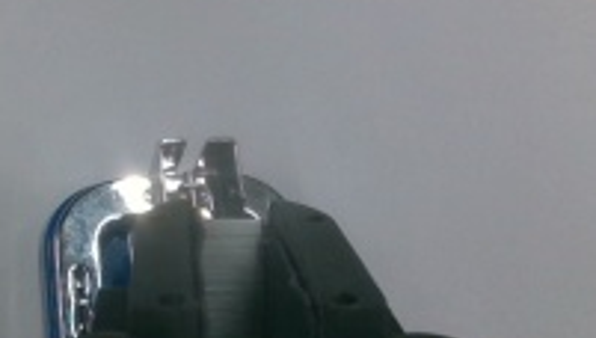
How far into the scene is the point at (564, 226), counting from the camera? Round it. I'd say 0.18 m.
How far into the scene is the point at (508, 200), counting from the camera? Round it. I'd say 0.18 m.
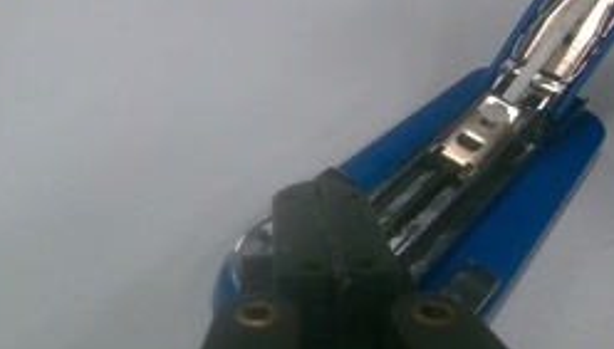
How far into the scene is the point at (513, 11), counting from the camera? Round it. I'd say 0.24 m.
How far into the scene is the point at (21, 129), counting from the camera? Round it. I'd say 0.17 m.
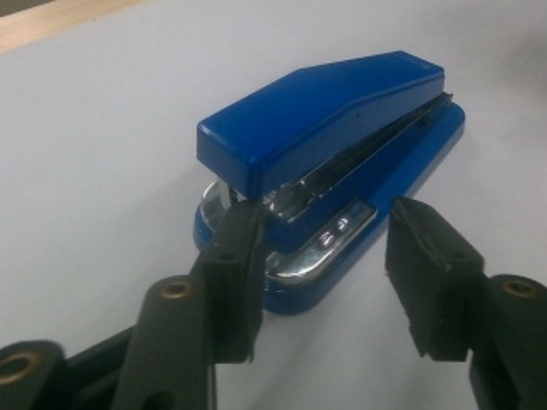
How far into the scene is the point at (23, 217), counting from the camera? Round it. I'd say 0.15 m.
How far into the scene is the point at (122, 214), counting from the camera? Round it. I'd say 0.15 m.
